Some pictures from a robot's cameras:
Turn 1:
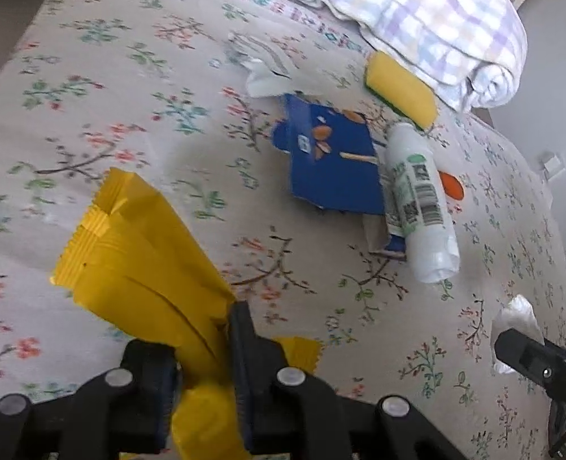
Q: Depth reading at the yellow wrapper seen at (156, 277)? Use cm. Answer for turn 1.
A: 9.9 cm
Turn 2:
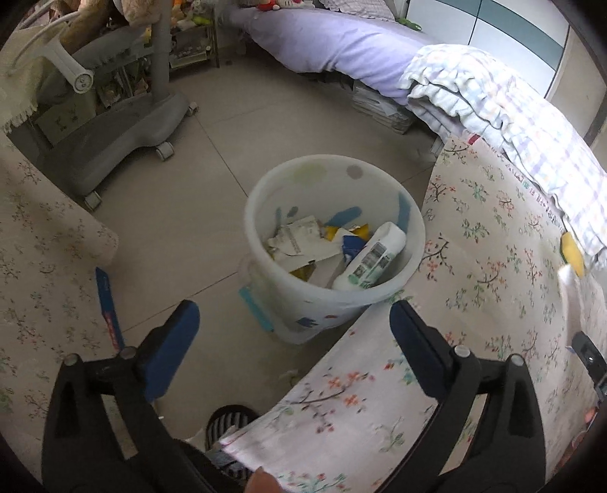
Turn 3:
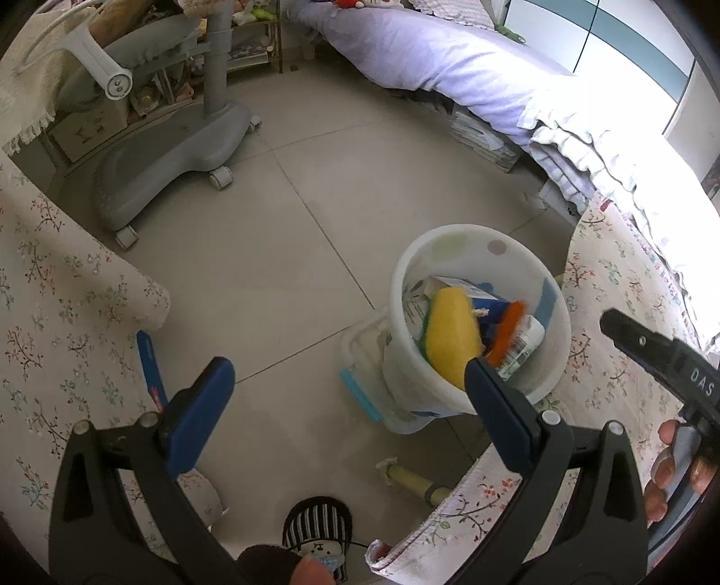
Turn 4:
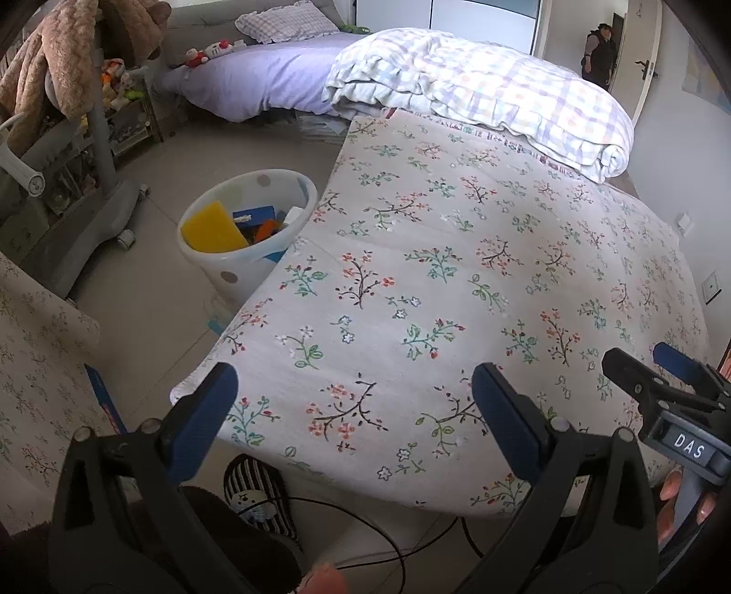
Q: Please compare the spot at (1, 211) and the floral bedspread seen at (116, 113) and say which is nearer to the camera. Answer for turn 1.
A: the spot at (1, 211)
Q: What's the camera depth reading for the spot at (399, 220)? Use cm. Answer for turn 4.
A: 29.0 cm
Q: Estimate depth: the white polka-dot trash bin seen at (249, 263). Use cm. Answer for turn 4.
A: 27.5 cm
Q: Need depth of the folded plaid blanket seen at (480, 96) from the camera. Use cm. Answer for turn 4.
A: 39.8 cm
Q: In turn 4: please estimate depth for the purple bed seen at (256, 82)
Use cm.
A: 74.5 cm
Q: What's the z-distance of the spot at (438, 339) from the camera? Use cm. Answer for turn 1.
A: 23.5 cm
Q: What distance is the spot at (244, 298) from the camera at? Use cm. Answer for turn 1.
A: 17.9 cm
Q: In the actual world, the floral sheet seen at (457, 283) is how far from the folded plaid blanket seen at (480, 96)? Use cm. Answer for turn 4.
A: 41.1 cm
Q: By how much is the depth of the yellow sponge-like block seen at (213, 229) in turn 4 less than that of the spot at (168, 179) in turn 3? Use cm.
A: 29.4 cm
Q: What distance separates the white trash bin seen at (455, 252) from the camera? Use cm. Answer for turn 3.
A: 28.5 cm
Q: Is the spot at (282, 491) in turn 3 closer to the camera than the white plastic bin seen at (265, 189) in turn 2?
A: no
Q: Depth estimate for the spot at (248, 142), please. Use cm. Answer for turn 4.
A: 105.0 cm
